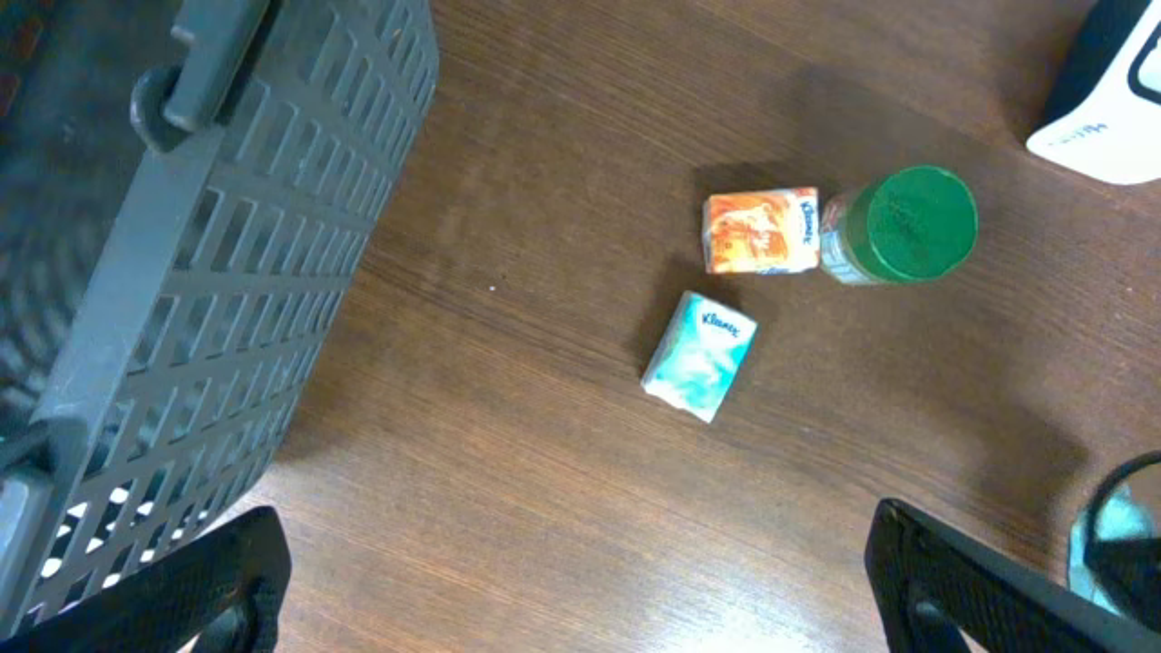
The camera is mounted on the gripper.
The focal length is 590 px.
Measured across, the crinkled packet at 702,347 comes to 53 mm.
For the crinkled packet at 702,347 versus the grey basket, the deeper object is the crinkled packet.
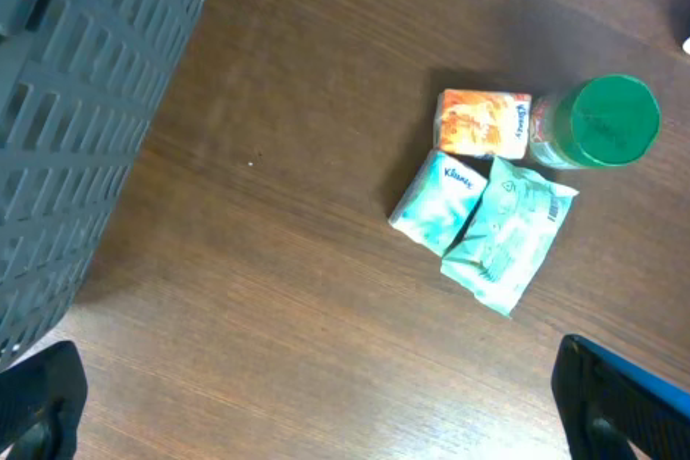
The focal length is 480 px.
For the crinkled packet at 492,262 versus the grey basket, the deeper object is the crinkled packet.
